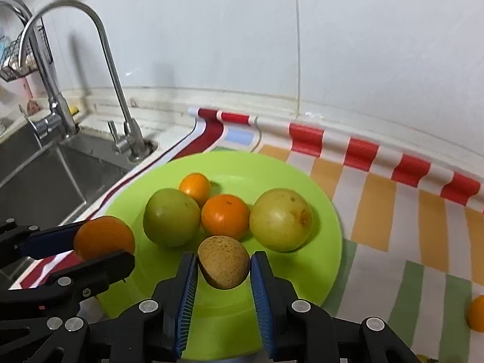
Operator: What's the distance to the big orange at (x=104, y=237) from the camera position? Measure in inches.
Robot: The depth is 5.4in.
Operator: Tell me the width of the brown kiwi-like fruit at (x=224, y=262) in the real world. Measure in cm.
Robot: Around 2.4cm, I'd say.
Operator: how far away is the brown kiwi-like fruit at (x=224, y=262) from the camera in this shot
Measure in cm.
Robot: I'd say 11.6cm.
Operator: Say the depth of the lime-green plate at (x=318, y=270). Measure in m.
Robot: 0.171m, roughly.
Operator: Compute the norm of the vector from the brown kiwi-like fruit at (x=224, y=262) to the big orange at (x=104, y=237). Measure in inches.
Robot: About 3.0in.
